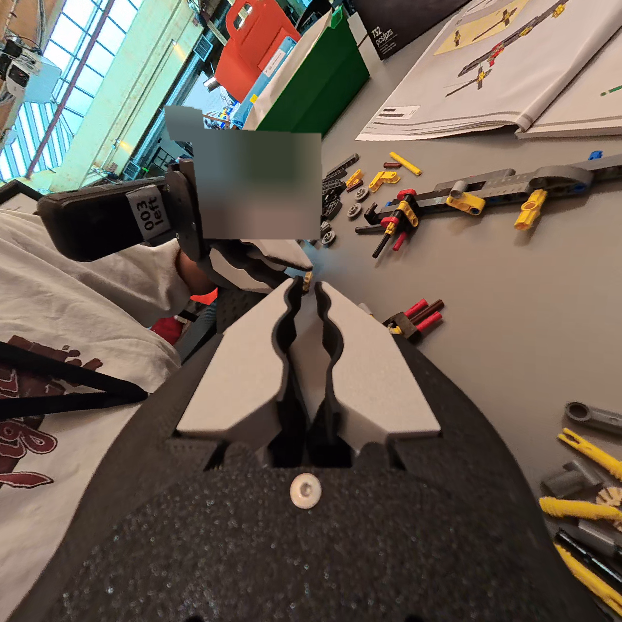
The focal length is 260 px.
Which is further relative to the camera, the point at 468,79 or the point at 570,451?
the point at 468,79

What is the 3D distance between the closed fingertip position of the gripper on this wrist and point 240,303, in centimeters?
22.0

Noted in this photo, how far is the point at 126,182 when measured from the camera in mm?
209

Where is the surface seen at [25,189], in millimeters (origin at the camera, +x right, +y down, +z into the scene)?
(-690, -294, 632)

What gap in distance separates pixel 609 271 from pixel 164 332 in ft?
5.076

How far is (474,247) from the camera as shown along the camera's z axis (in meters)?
0.170

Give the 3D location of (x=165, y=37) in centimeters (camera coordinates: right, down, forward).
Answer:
(-257.7, -484.7, 461.8)

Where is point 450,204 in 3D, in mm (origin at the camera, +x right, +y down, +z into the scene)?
(97, -74, 182)

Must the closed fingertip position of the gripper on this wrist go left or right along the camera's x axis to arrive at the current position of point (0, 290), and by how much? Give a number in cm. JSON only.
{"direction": "left", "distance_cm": 27.6}

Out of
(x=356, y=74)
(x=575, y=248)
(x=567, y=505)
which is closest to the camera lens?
(x=567, y=505)

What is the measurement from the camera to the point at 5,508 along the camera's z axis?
6.45 inches

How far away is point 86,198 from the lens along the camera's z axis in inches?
6.77

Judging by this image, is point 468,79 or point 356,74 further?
point 356,74

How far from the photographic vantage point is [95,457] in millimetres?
205

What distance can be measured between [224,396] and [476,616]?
62 millimetres

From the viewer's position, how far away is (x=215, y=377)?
7.8 centimetres

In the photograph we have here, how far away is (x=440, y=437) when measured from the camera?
2.48 inches

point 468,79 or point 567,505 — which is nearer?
point 567,505

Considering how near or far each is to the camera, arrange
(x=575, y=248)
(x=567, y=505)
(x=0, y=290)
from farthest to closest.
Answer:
(x=0, y=290), (x=575, y=248), (x=567, y=505)

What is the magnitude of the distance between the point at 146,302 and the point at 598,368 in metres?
0.451

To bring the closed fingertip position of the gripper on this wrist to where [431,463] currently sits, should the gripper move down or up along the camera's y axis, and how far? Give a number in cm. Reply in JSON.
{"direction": "down", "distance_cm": 4.9}

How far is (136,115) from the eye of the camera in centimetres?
493.8

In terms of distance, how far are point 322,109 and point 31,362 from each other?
543 millimetres

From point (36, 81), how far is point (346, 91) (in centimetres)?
469.6

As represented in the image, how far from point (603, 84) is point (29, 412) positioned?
436mm

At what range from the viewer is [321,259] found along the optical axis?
0.979 ft

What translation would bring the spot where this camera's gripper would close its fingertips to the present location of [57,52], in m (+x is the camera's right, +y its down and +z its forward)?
(-3.920, -3.986, 3.884)
